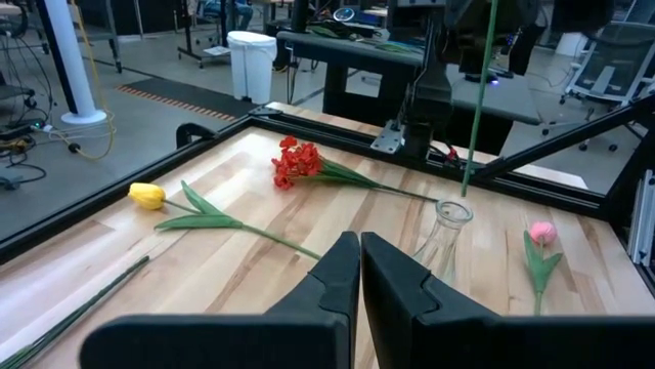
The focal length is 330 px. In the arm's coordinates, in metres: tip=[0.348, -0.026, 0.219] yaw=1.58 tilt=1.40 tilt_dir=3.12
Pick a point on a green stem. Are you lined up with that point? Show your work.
Green stem: pixel (247, 227)
Spot straight below the gripper: below the picture
Gap right in the picture ≈ -0.093 m
Gap up in the picture ≈ 0.283 m
Picture right, in the arm's axes = (cos(yaw), sin(yaw)) = (cos(1.58), sin(1.58)) = (-0.009, 1.000)
Picture up, in the arm's axes = (-sin(yaw), cos(yaw)) = (-1.000, -0.009)
Move = gap right · picture right + gap up · picture up = -0.093 · (-0.009, 1.000) + 0.283 · (-1.000, -0.009) = (-0.282, -0.096) m
Goal = tip + move = (0.348, -0.026) + (-0.282, -0.096) = (0.066, -0.122) m
Length of the move = √((-0.282)² + (-0.096)²) = 0.298 m
Lined up (within 0.02 m)? 0.298 ≥ 0.02, so no
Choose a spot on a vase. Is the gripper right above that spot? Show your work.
Vase: pixel (442, 245)
Spot straight below the gripper: below the picture
Gap right in the picture ≈ 0.127 m
Gap up in the picture ≈ 0.182 m
Picture right, in the arm's axes = (cos(yaw), sin(yaw)) = (cos(1.58), sin(1.58)) = (-0.009, 1.000)
Picture up, in the arm's axes = (-sin(yaw), cos(yaw)) = (-1.000, -0.009)
Move = gap right · picture right + gap up · picture up = 0.127 · (-0.009, 1.000) + 0.182 · (-1.000, -0.009) = (-0.183, 0.125) m
Goal = tip + move = (0.348, -0.026) + (-0.183, 0.125) = (0.165, 0.099) m
Length of the move = √((-0.183)² + 0.125²) = 0.222 m
Lined up (within 0.02 m)? 0.222 ≥ 0.02, so no
